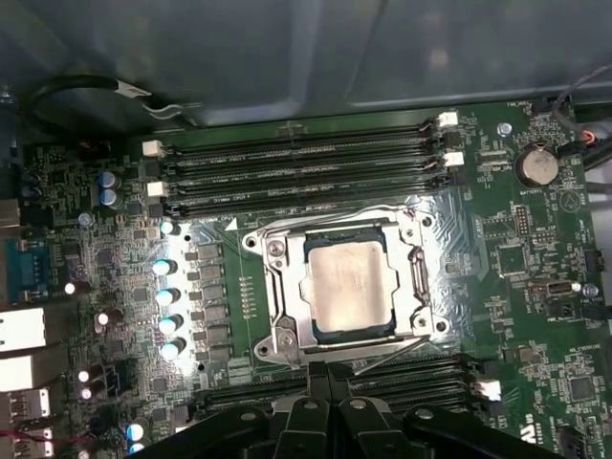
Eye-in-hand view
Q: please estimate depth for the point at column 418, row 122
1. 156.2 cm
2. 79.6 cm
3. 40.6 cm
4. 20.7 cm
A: 4.
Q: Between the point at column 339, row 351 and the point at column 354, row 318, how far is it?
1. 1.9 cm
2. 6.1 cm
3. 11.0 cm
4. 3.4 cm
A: 1.
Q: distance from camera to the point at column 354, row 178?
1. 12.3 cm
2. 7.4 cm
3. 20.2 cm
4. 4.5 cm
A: 3.
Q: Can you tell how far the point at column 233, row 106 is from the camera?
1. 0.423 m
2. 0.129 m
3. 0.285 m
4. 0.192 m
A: 4.
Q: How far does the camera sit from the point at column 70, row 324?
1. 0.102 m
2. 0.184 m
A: 2.
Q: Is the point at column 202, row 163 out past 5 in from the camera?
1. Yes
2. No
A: 1.
